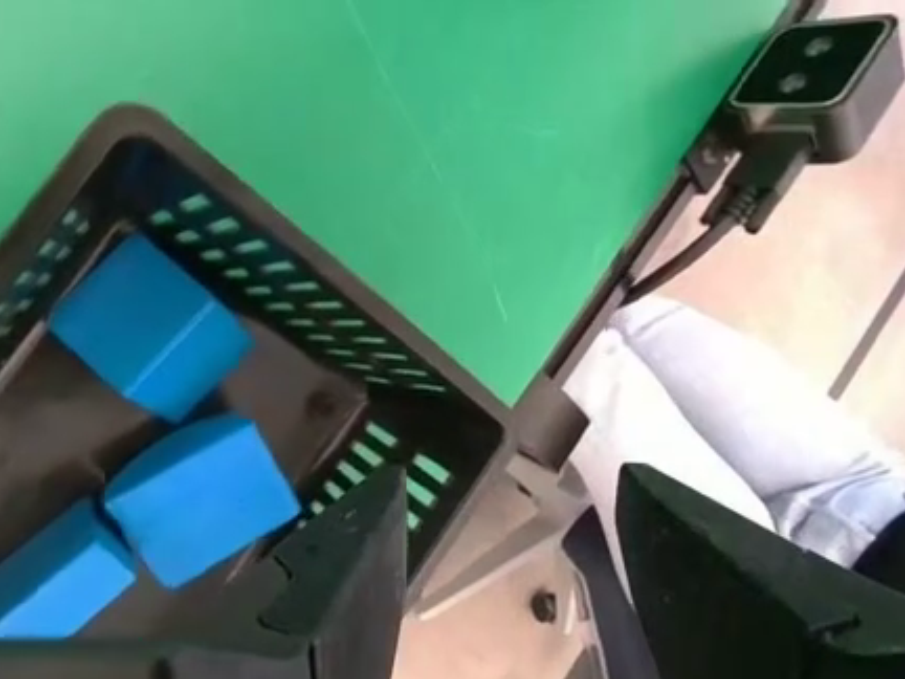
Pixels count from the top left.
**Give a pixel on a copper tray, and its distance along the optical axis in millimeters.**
Not in this picture.

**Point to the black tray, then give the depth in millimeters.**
(396, 409), 190 millimetres

